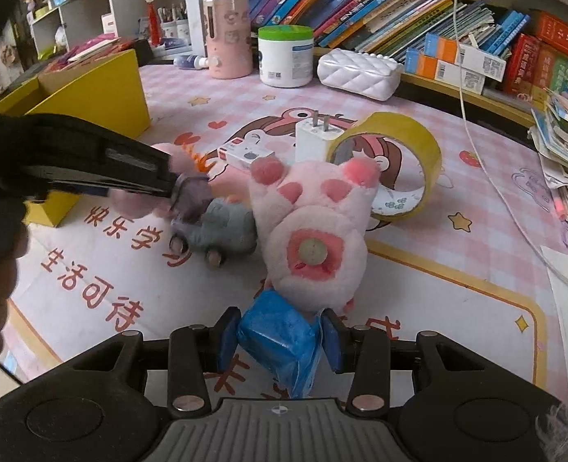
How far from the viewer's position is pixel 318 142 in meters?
0.261

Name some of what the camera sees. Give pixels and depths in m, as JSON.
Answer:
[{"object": "bookshelf", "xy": [370, 14], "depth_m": 0.457}]

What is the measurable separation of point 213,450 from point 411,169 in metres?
0.326

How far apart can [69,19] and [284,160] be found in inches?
49.26

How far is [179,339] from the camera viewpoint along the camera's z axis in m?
0.084

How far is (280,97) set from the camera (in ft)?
1.445

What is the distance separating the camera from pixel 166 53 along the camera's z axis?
2.342 ft

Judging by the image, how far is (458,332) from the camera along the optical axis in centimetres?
17.9

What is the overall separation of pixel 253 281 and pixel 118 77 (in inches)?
11.79

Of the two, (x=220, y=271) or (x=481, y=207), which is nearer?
(x=220, y=271)

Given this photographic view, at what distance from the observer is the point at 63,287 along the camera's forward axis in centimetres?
20.3

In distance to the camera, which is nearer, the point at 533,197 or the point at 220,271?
the point at 220,271

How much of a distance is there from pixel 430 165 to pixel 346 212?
3.48 inches

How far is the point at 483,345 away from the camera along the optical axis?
0.557 feet

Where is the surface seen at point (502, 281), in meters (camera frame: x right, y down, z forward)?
(0.184, 0.041, 0.205)

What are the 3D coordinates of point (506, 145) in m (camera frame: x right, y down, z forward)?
(0.349, -0.138, 0.373)

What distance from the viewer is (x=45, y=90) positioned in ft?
1.157

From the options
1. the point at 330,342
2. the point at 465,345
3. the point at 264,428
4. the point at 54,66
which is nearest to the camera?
the point at 264,428
